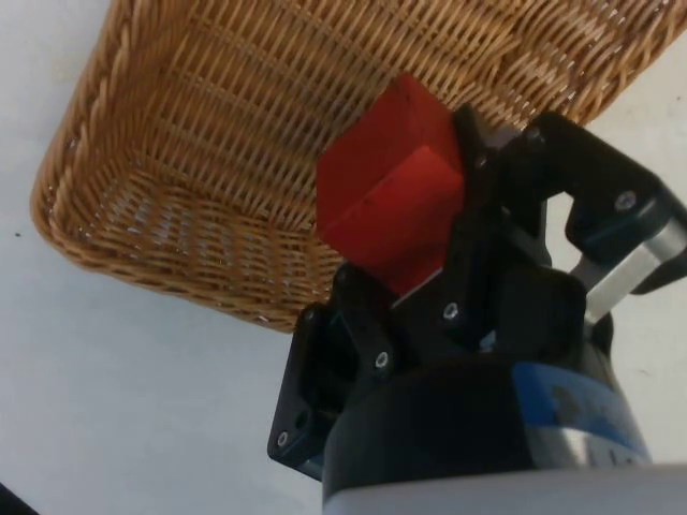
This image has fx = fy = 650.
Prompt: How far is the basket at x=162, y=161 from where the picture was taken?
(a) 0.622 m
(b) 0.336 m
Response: (b)

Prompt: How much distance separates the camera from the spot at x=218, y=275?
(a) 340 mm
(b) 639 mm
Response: (a)

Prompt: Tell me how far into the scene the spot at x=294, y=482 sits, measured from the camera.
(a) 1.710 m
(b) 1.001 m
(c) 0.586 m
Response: (c)

